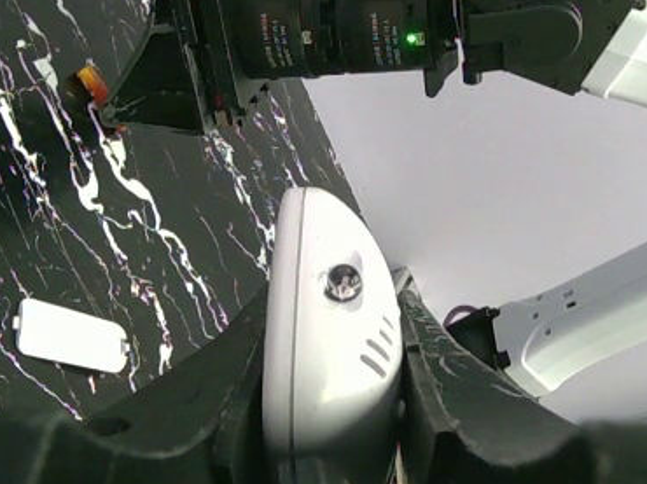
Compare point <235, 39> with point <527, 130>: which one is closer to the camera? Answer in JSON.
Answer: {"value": "point <235, 39>"}
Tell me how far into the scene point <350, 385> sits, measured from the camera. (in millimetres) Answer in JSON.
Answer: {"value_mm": 88}
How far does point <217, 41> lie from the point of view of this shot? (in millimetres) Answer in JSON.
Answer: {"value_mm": 352}
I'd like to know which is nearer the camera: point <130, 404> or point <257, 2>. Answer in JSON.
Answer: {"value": "point <130, 404>"}
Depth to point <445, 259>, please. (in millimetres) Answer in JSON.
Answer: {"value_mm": 864}
